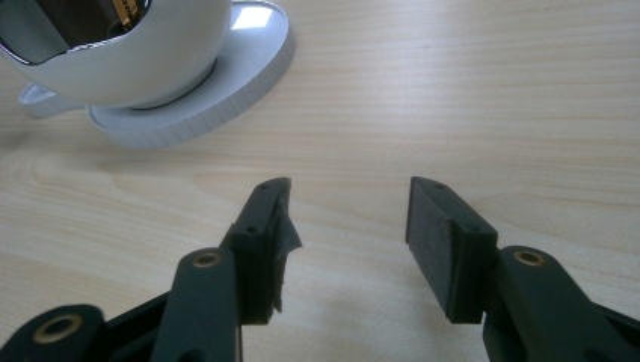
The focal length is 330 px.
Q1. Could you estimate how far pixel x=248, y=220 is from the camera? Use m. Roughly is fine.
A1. 0.08 m, roughly.

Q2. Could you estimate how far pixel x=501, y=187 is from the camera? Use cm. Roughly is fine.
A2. Depth: 13 cm.

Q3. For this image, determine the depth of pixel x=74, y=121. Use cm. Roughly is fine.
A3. Somewhere near 27 cm.

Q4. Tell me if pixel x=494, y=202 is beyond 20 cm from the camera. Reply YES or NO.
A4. NO.

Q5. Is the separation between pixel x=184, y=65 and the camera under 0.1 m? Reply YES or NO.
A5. NO.

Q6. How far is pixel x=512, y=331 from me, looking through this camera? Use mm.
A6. About 62 mm from the camera.

